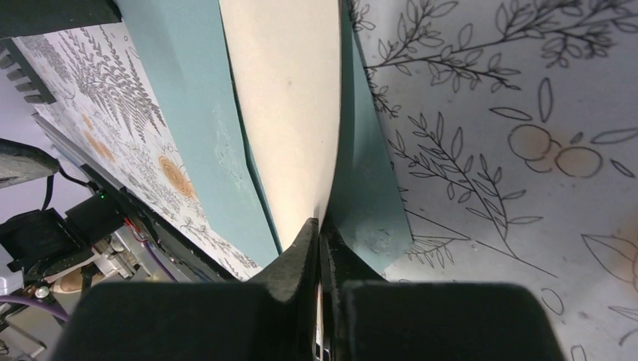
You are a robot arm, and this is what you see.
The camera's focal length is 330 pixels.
The depth of the envelope at x=188, y=90 minus the depth of the letter at x=286, y=98 comes out to 4.5 cm.
Between the letter at x=286, y=98 and the envelope at x=188, y=90, the distance is 7.3 cm.
The image puts point x=463, y=55 at a depth of 7.5 cm.
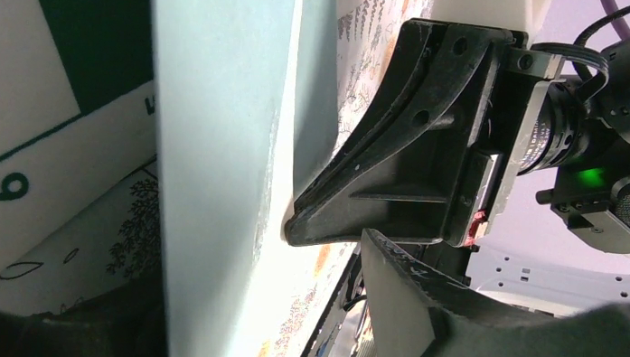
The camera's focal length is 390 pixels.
The depth of point x=250, y=341 minus the depth of point x=380, y=149 comes out to 3.8 cm.
Between point x=380, y=149 and point x=263, y=231, the distance is 6.3 cm.
The image puts point x=621, y=166 at a depth of 23.3 cm.
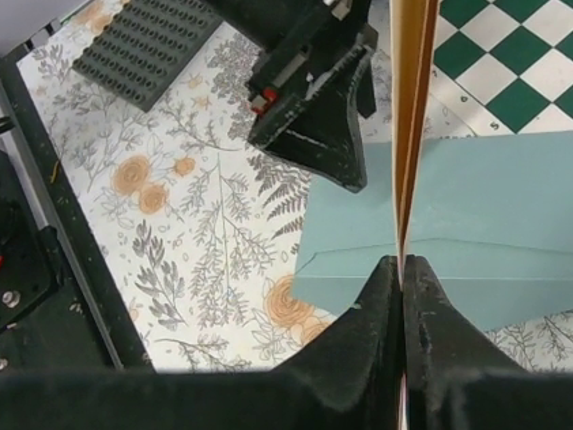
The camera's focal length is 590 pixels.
The depth of the envelope at x=505, y=218 minus the depth of the letter at x=419, y=42 comes out to 29.9 cm.
Between point x=115, y=217 and the envelope at x=505, y=218, the distance is 34.3 cm.
The image puts point x=208, y=304 at a depth of 47.5 cm.
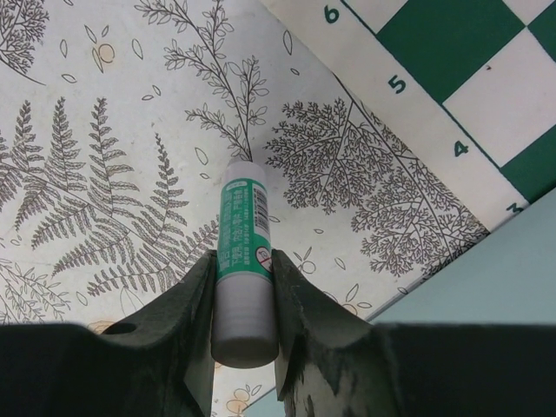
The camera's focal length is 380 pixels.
The depth of point x=223, y=64 minus the depth of the glue stick at x=243, y=226 comes out to 2.1 cm.
Between the glue stick at x=243, y=226 and point x=172, y=127, the distance is 6.3 cm.
The image puts point x=451, y=193 at a depth of 16.6 cm.
